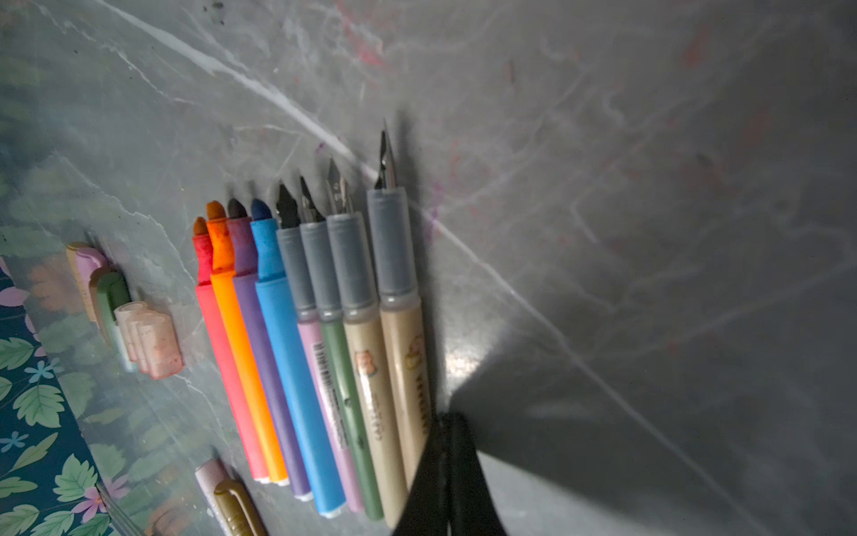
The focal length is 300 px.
If the goal is to move the gripper toward the outermost beige pen at pixel (407, 362), is the correct sideways direction left or right? -> left
Would the blue pen at pixel (297, 362) be to the right of the fingers in this picture? (yes/no) -> no
Would the fingertips move past the blue pen at pixel (297, 362) with the gripper advancing 40mm? (yes/no) -> yes
